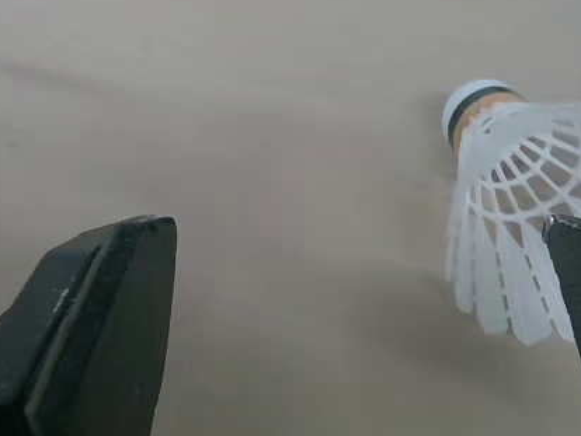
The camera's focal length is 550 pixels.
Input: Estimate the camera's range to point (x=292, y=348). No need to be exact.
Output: 5 inches.
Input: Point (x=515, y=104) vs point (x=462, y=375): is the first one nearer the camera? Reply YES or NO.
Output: NO.
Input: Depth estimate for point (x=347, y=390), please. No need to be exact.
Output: 5 inches.
